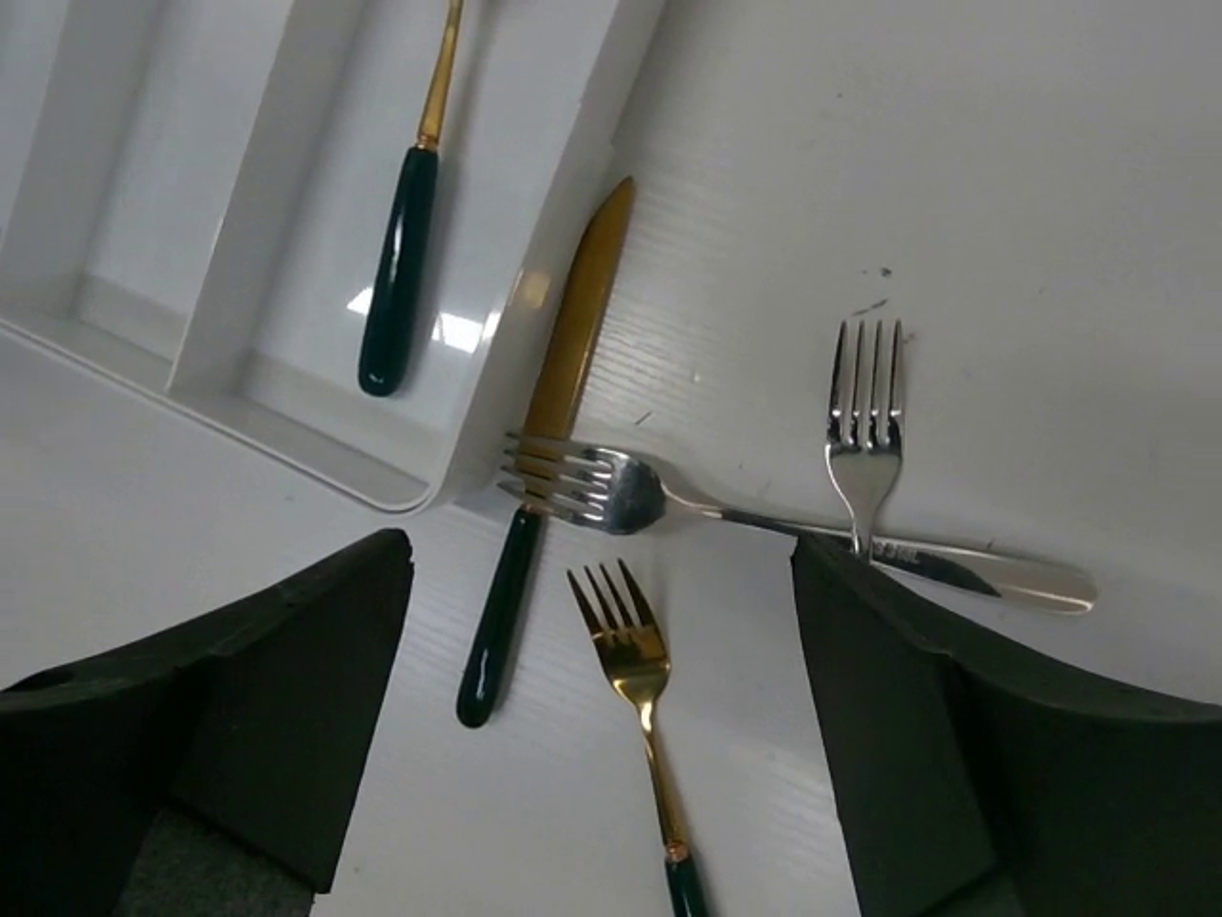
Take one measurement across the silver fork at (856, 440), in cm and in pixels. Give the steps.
True size ≈ 2.3 cm
Endpoints: (827, 440), (902, 440)
Size in pixels = 902 - 827 = 75 px
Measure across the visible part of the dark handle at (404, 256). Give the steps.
True size ≈ 8.3 cm
Endpoints: (376, 396), (426, 149)
Size in pixels = √((426 - 376)² + (396 - 149)²) = 252 px
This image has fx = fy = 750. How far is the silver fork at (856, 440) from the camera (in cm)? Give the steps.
Distance from the camera = focal length · true size / size in pixels = 750 · 2.3 / 75 = 23.0 cm
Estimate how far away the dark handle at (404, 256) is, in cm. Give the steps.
Distance from the camera = focal length · true size / size in pixels = 750 · 8.3 / 252 = 24.7 cm
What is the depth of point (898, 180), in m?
0.229
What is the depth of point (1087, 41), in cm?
21.5
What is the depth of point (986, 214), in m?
0.224
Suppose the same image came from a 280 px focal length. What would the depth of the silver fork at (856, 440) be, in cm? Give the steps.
Distance from the camera = focal length · true size / size in pixels = 280 · 2.3 / 75 = 8.6 cm
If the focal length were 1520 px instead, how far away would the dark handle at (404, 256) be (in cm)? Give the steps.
Distance from the camera = focal length · true size / size in pixels = 1520 · 8.3 / 252 = 50.1 cm
